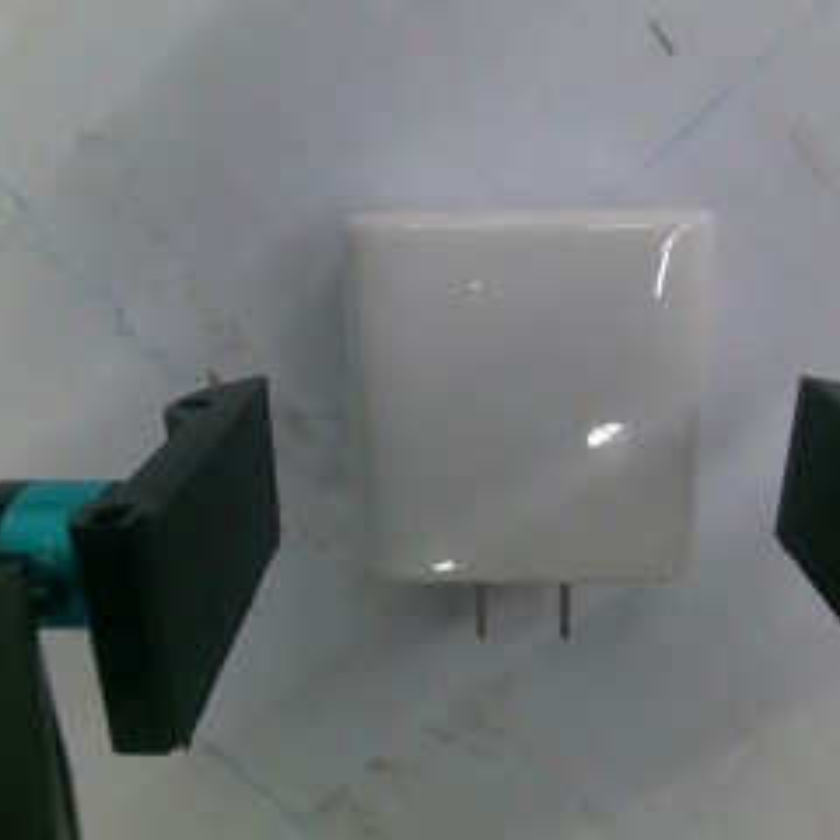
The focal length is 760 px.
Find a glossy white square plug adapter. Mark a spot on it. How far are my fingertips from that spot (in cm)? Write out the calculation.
Where the fingertips would meet: pixel (530, 433), depth ~ 11.2 cm
Glossy white square plug adapter: pixel (526, 313), depth ~ 9.2 cm
Forward = object depth - fingertip depth = 9.2 - 11.2 = -2.0 cm
Right of the fingertips ~ -0.2 cm
Down from the fingertips ~ -1.5 cm
Straight-line distance = sqrt(forward**2 + right**2 + down**2) = sqrt((-2.0)**2 + (-0.2)**2 + (-1.5)**2) = 2.5 cm
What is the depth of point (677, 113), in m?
0.109
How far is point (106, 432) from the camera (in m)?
0.128
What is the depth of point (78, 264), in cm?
12.0
